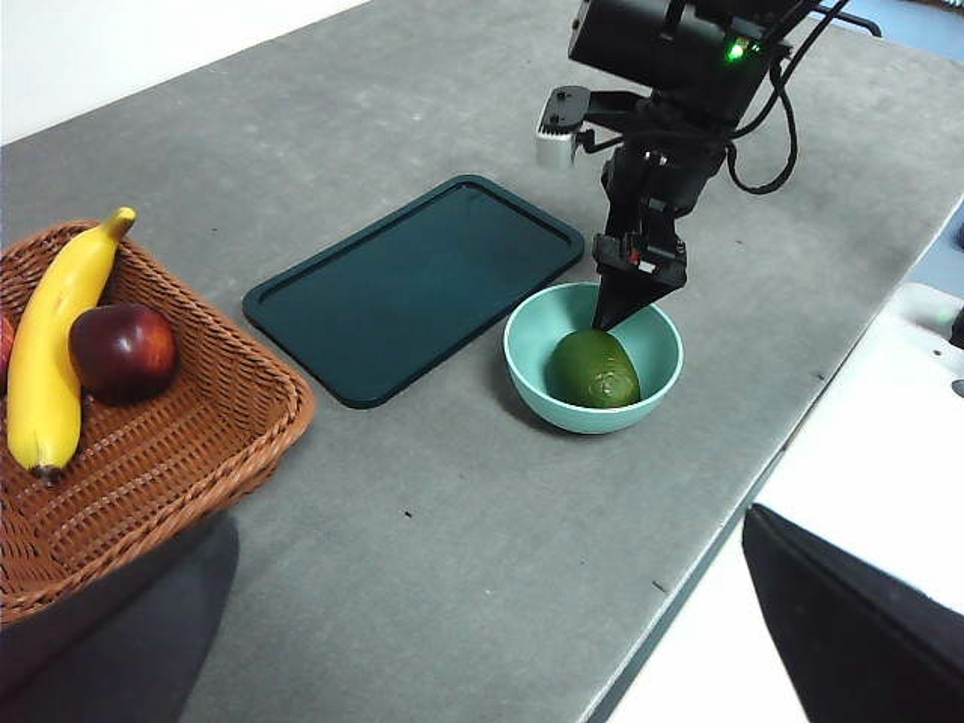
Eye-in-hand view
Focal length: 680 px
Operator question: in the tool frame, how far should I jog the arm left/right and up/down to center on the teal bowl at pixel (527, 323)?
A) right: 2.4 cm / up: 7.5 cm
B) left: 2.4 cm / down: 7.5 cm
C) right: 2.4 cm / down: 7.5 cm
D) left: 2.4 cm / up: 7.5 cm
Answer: C
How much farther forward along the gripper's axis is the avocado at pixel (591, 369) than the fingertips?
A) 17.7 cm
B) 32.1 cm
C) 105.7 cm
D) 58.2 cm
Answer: B
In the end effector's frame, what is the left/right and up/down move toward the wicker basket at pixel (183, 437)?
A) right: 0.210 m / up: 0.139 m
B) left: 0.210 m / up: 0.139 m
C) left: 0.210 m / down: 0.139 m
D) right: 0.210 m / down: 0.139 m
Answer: C
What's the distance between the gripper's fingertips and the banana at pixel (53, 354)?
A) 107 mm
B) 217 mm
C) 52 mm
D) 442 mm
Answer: D
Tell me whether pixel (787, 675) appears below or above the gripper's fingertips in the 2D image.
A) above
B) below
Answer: B
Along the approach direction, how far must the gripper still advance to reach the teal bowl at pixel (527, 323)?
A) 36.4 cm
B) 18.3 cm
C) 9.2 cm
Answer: A
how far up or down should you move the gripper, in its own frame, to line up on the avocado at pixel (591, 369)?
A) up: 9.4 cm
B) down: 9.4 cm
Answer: B
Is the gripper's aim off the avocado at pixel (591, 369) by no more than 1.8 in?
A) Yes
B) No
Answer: B
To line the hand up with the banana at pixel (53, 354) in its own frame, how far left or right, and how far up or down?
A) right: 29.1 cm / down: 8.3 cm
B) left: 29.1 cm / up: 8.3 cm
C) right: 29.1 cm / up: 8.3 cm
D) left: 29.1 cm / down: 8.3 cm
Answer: D
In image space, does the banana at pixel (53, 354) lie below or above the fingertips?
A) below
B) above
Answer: B
